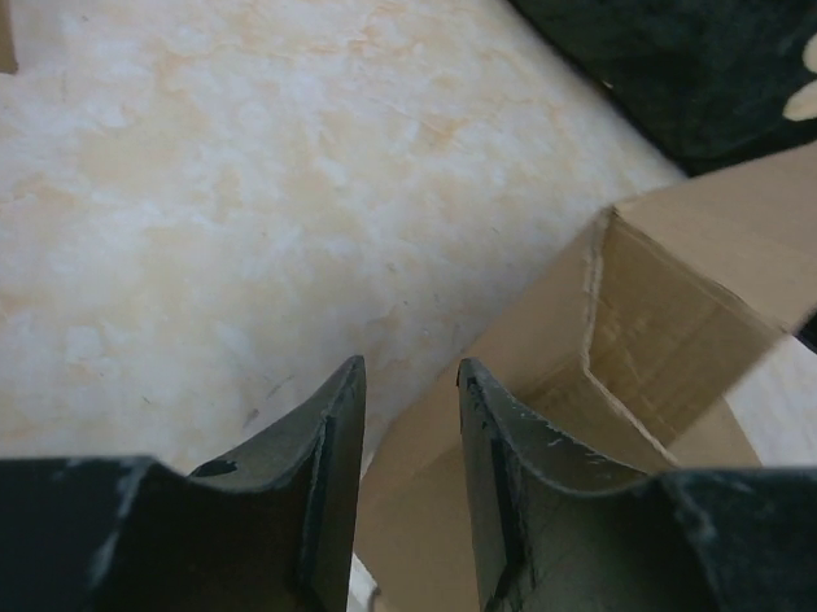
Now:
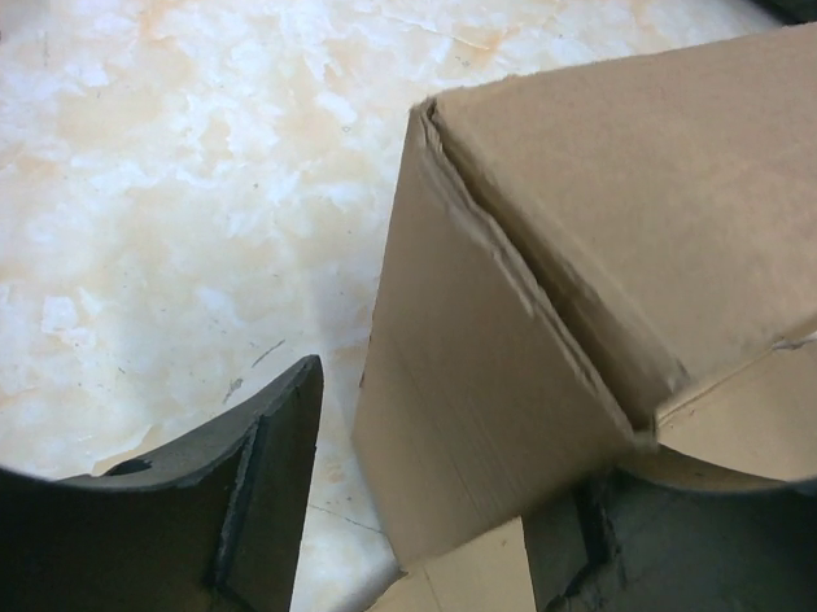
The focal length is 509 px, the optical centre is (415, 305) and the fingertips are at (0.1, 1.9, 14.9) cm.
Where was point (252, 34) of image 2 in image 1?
[256, 97]
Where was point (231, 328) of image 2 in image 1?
[247, 363]
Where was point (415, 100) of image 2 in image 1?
[394, 172]
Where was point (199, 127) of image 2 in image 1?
[211, 176]
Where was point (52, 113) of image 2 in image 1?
[71, 148]
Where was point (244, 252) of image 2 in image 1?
[256, 294]
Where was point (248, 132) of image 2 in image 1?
[255, 185]
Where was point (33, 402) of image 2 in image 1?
[58, 431]
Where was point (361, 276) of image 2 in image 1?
[355, 321]
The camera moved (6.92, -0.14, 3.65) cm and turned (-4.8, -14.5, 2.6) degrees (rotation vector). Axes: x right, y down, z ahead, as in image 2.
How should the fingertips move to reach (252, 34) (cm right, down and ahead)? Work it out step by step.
Same point in image 1: (256, 97)
Lens distortion: small
Without the rotation = (256, 97) rotated by (4.8, 14.5, -2.6) degrees = (376, 61)
Shift in x = 376 - 252 = 124 px
Pixels from centre = 376 - 415 = -39 px
Depth = (focal length × move right - pixels from centre × move ahead) / shift = (509 × 6.92 - (-39) × 3.65) / 124 = (3522.28 - (-142.35)) / 124 = 3664.63 / 124 = 29.6 cm
Right of the camera ≈ -9.6 cm
Down from the camera ≈ -16.0 cm
Offset = (right, down, depth) - fingertips = (-9.6, -16.0, 29.6) - (0.1, 1.9, 14.9) = (-9.7, -17.9, 14.7) cm
Would closing now pinch that exact spot? no
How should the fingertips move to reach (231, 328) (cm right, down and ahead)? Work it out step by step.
Same point in image 1: (247, 363)
Lens distortion: small
Without the rotation = (247, 363) rotated by (4.8, 14.5, -2.6) degrees = (384, 322)
Shift in x = 384 - 231 = 153 px
Pixels from centre = 384 - 415 = -31 px
Depth = (focal length × move right - pixels from centre × move ahead) / shift = (509 × 6.92 - (-31) × 3.65) / 153 = (3522.28 - (-113.15)) / 153 = 3635.43 / 153 = 23.8 cm
Right of the camera = (x - centre x) × depth / focal length = (231 - 415) × 23.8 / 509 = -8.6 cm
Down from the camera = (y - centre y) × depth / focal length = (328 - 305) × 23.8 / 509 = 1.1 cm
Offset = (right, down, depth) - fingertips = (-8.6, 1.1, 23.8) - (0.1, 1.9, 14.9) = (-8.7, -0.8, 8.9) cm
Would closing now pinch that exact spot? no
